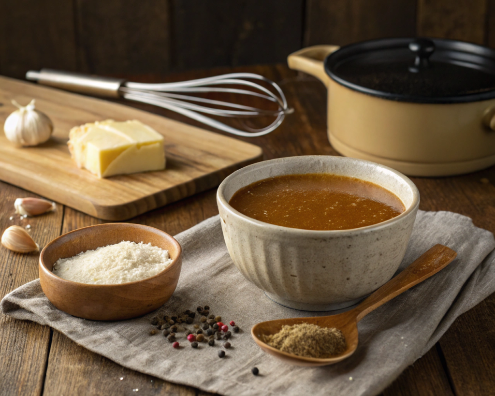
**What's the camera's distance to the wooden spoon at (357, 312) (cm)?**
56.2

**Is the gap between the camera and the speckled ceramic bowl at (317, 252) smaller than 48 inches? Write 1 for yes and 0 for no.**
1

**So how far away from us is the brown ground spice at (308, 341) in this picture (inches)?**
20.7

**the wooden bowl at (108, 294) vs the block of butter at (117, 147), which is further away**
block of butter

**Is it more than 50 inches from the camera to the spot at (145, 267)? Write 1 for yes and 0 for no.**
0

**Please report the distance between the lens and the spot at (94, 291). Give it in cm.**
56.0

